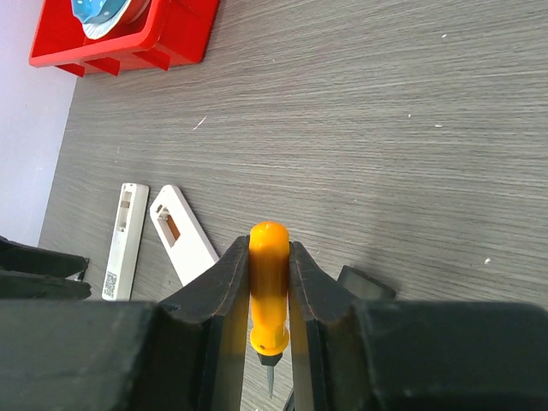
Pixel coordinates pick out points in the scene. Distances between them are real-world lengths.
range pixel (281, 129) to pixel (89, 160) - 402 millimeters
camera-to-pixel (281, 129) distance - 305 millimeters
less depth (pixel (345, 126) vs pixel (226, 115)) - Pixel (345, 126)
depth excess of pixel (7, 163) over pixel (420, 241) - 424 millimeters
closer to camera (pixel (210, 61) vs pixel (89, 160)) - Pixel (210, 61)
